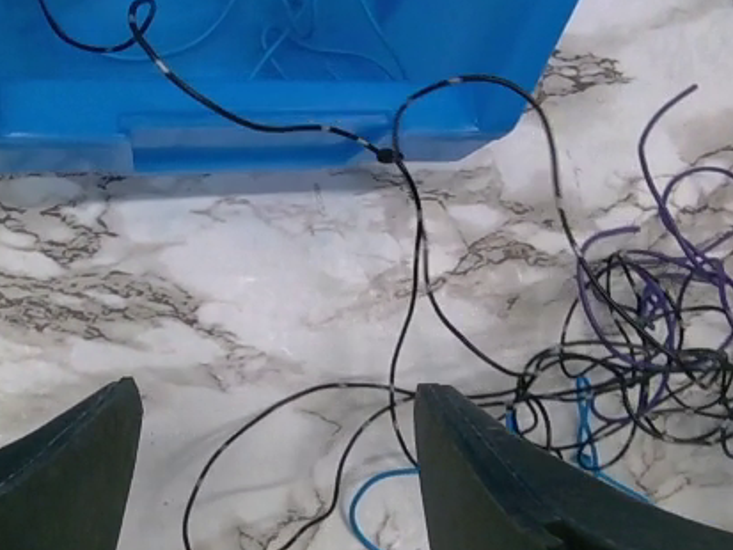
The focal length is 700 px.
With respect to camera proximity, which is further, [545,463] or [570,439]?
[570,439]

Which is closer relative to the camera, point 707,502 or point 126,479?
point 126,479

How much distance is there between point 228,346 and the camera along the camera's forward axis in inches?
8.83

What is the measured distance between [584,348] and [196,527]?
0.531 feet

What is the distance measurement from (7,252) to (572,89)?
223mm

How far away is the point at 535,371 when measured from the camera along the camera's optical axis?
267 mm

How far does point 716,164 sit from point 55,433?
303 mm

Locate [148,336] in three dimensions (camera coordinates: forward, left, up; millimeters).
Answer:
(215, 69, -19)

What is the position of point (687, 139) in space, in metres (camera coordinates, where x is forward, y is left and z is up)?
(0.314, -0.138, 0.058)

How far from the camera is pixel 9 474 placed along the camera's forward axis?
86 mm

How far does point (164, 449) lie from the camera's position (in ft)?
0.69

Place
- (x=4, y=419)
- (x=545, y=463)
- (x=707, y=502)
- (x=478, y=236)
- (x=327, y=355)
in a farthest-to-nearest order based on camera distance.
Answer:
(x=707, y=502)
(x=478, y=236)
(x=327, y=355)
(x=4, y=419)
(x=545, y=463)

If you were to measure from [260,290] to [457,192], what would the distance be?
0.280 ft

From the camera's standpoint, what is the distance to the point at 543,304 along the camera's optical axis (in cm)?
27.4

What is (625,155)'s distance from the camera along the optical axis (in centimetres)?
29.9

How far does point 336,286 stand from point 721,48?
218 millimetres

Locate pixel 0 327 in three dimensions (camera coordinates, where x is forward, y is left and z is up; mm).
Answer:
(199, 109, -16)

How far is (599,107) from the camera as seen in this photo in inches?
11.71

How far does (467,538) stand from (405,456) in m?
0.14

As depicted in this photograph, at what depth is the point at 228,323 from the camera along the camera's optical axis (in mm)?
225

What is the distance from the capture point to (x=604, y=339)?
28.2cm

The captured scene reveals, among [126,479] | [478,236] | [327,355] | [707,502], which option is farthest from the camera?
[707,502]

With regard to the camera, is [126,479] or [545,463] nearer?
[545,463]
